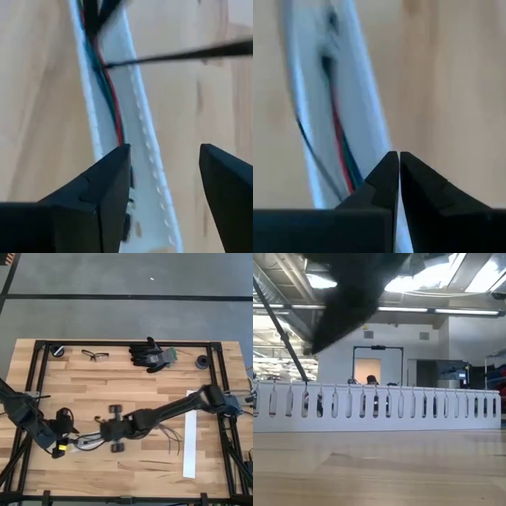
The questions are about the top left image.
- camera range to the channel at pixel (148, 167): 0.241 meters
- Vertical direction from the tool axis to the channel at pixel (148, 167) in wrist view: down
